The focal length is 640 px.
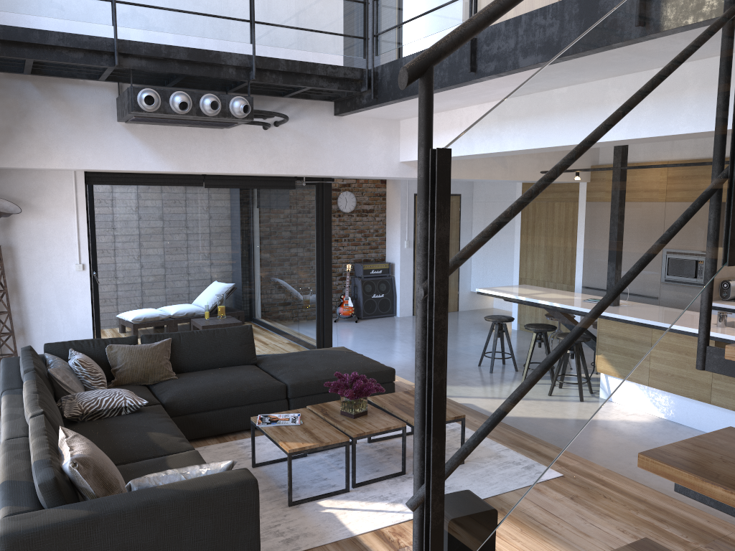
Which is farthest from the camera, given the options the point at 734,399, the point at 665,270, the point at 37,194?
the point at 37,194

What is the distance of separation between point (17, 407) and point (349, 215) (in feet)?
24.9

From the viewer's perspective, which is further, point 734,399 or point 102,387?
point 734,399

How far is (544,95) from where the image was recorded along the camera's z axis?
3.59 ft

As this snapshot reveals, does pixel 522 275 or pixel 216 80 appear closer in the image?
pixel 522 275

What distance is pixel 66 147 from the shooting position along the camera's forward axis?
539cm

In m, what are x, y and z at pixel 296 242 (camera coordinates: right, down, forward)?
(-0.80, -0.49, 7.22)

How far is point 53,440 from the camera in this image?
3.05 metres

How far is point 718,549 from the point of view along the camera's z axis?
10.8 ft

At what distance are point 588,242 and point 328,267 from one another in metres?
6.18

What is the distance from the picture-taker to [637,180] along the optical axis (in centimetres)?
123

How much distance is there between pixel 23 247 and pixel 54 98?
1.35 meters

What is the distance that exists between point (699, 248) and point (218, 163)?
5.26m

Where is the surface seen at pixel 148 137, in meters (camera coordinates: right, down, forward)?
(-1.96, -1.33, 5.70)

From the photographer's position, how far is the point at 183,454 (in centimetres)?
359

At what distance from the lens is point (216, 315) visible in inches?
281

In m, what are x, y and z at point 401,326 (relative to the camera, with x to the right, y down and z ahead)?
(0.55, 0.66, 10.19)

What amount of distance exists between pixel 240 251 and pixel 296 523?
4.08 m

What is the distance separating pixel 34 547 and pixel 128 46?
3.81 m

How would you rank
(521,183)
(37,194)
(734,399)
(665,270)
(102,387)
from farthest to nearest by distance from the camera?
1. (37,194)
2. (734,399)
3. (102,387)
4. (665,270)
5. (521,183)

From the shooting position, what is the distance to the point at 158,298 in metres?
6.97

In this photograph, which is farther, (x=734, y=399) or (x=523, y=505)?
(x=734, y=399)

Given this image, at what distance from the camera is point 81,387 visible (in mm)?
4463
